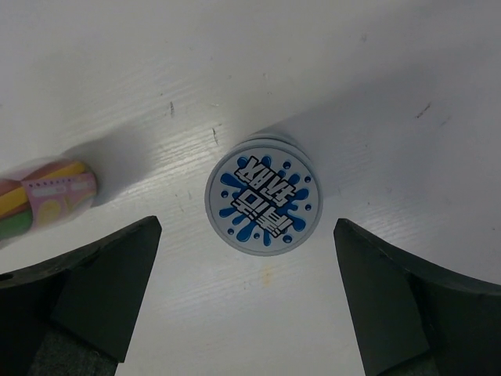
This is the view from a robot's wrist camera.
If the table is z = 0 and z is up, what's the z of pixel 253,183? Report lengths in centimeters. Approx. 7.0 centimetres
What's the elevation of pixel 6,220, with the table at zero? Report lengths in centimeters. Approx. 7.8 centimetres
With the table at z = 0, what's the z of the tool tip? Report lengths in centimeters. Approx. 8.7 centimetres
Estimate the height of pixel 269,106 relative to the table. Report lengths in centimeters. Approx. 0.0 centimetres
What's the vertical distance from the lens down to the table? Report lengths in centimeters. Approx. 22.7 centimetres
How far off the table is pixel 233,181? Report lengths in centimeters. Approx. 7.0 centimetres
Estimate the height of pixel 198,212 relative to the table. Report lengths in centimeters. Approx. 0.0 centimetres
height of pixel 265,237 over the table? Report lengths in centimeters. Approx. 7.0 centimetres
